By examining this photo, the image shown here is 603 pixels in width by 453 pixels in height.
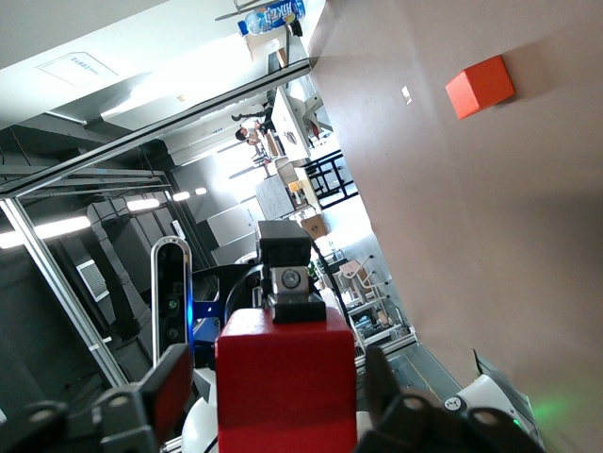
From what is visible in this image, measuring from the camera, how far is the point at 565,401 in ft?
1.96

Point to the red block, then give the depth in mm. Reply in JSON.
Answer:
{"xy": [285, 378], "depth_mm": 161}

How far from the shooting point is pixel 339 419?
16.2 centimetres

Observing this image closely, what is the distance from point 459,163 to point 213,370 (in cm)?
49.7

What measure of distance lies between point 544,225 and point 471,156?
6.10 inches

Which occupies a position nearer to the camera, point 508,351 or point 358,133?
point 508,351

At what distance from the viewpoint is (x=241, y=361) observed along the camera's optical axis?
16.0cm

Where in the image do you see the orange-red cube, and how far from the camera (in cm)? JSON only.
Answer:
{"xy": [480, 85], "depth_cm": 42.5}

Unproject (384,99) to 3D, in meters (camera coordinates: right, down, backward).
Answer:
(0.178, -0.282, -0.800)

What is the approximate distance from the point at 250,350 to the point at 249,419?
0.03 meters

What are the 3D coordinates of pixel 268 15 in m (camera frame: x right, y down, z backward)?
(-0.109, -0.659, -1.124)

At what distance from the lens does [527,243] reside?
0.52 metres

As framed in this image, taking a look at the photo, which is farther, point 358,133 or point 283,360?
point 358,133

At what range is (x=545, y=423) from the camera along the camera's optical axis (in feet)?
2.30

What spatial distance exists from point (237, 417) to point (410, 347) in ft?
4.95

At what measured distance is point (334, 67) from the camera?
1.05 meters

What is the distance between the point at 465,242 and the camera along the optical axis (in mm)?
710

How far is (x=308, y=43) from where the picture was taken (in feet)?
3.99

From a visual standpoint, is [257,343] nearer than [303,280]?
Yes
